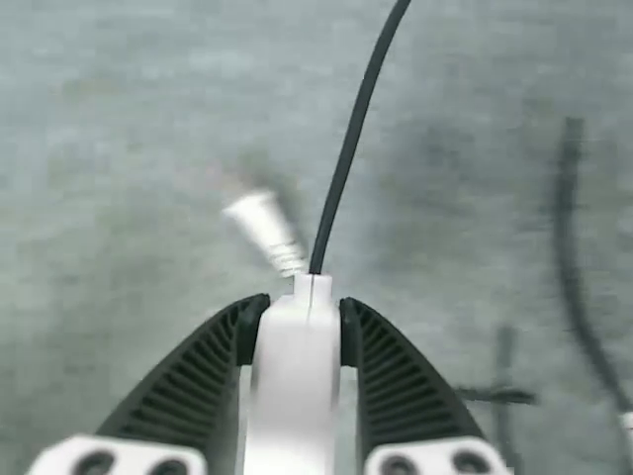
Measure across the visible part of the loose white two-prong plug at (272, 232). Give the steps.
Real size ≈ 1.9 cm
Edge pixels: (257, 246), (287, 219)
Size in pixels = sqrt((287 - 257)^2 + (246 - 219)^2) = 40 px
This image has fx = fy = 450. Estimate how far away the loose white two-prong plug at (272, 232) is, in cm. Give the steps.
Depth = focal length * real size / size in pixels = 450 * 1.9 / 40 = 21.4 cm
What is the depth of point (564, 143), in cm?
19.0
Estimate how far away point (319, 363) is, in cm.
11.2
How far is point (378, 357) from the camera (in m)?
0.104
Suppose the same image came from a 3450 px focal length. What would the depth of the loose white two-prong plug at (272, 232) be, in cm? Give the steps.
Depth = focal length * real size / size in pixels = 3450 * 1.9 / 40 = 163.9 cm
